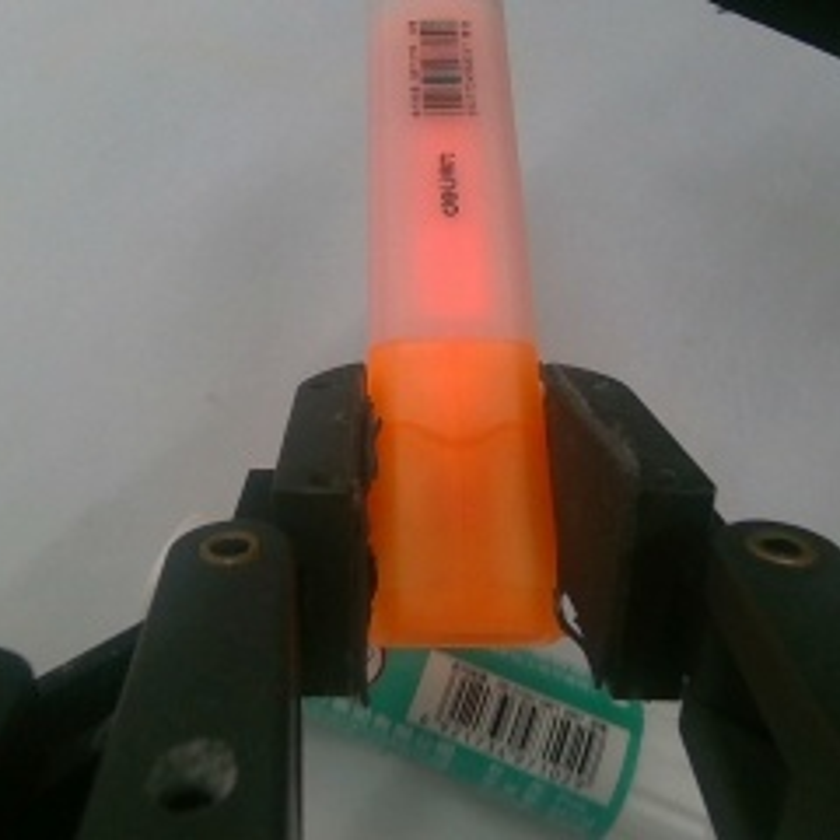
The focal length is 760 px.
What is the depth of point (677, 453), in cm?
7.6
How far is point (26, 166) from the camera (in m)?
0.209
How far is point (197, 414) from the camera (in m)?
0.170
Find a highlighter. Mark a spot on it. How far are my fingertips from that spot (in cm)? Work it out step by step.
Where the fingertips would meet: at (446, 433), depth ≈ 11.2 cm
Highlighter: at (456, 495), depth ≈ 8.5 cm
Forward = object depth − fingertip depth = 8.5 − 11.2 = -2.7 cm
Right of the fingertips ≈ -0.1 cm
Down from the fingertips ≈ 0.6 cm
Distance = √(forward² + right² + down²) = √((-2.7)² + (-0.1)² + 0.6²) = 2.8 cm
